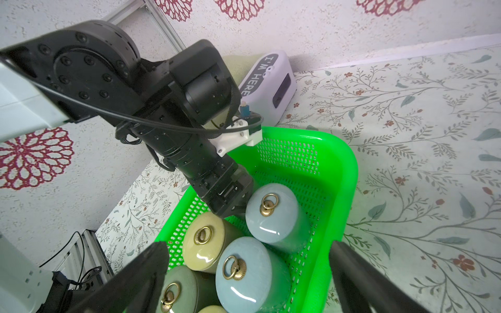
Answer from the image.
Vertical direction from the tool axis to the green canister located at [188, 294] in wrist view: Down.
the green canister located at [188, 294] horizontal side vs hand: Left.
the bright green basket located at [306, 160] distance along gripper axis: 22cm.
the yellow canister located at [209, 235] forward distance from tips along the tool axis: 12cm.
L/R of the yellow canister located at [209, 235] w.r.t. gripper: Left.
